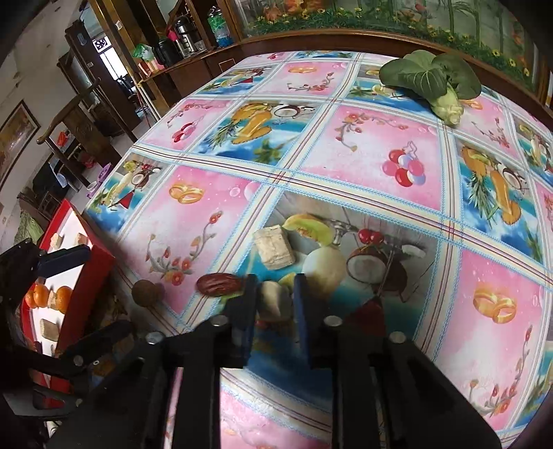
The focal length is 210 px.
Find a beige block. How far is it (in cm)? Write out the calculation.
Pixel: (275, 247)
Opposite edges: (265, 227), (281, 268)
Span in the image = sqrt((281 - 265)^2 + (268 - 227)^2) = 44 px
Real span ≈ 2.7 cm
Depth = focal length * real span / span in the image = 210 * 2.7 / 44 = 12.9 cm
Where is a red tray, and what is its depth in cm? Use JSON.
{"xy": [100, 263], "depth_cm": 15.1}
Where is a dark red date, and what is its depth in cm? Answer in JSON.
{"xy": [219, 284], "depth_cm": 12.5}
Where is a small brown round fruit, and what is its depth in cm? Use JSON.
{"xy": [147, 293], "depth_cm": 13.7}
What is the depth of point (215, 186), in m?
0.196
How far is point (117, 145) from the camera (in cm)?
265.3
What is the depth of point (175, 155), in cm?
25.0
